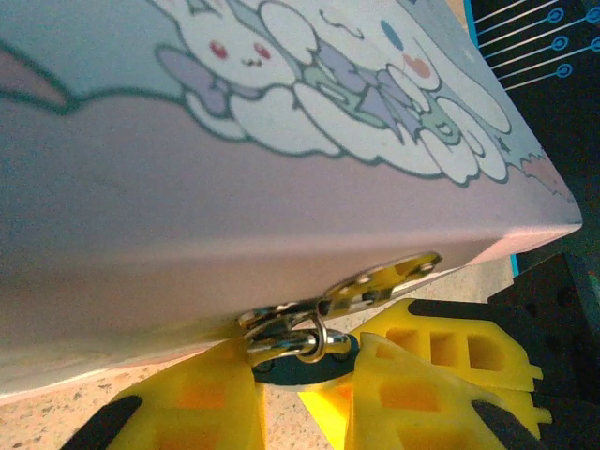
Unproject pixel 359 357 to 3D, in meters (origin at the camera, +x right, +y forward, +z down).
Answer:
(0.013, 0.078, 0.029)

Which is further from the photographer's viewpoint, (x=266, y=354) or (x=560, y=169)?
(x=560, y=169)

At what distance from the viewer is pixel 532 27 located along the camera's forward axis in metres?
0.508

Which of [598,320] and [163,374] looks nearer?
[163,374]

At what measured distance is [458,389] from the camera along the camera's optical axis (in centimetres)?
6.5

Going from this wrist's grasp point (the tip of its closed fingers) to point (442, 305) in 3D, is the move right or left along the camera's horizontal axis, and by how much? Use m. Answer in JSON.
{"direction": "right", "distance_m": 0.045}

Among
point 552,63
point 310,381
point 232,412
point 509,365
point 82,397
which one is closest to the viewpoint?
point 232,412

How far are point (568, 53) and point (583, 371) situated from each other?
54.4 cm

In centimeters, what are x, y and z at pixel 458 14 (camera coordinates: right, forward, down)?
(21.1, 47.9, -27.9)

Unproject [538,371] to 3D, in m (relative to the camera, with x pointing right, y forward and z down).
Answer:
(0.068, 0.103, 0.042)

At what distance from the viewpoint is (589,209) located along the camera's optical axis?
0.501 m

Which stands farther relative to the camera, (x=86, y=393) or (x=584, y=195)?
(x=584, y=195)

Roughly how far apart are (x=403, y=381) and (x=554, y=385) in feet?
0.209

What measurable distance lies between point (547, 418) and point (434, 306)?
40mm

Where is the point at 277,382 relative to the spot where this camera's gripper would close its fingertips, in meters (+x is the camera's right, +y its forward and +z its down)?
(-0.006, -0.015, 0.000)

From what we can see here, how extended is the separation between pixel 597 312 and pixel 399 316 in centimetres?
6.5

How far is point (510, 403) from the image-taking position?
0.098 meters

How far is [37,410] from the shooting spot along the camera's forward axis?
0.391ft

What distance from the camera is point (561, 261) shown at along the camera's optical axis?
0.127 meters

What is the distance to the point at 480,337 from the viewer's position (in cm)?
11.1

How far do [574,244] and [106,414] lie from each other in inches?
24.69

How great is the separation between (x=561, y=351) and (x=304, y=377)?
0.286ft

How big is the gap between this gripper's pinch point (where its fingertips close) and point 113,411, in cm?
4.7

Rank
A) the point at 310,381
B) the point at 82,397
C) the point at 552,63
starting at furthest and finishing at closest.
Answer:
1. the point at 552,63
2. the point at 82,397
3. the point at 310,381

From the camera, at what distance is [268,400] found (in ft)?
0.612

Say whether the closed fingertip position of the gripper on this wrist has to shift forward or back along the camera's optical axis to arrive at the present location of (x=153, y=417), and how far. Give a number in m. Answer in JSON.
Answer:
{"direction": "back", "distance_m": 0.036}

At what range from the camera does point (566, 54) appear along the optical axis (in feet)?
1.600
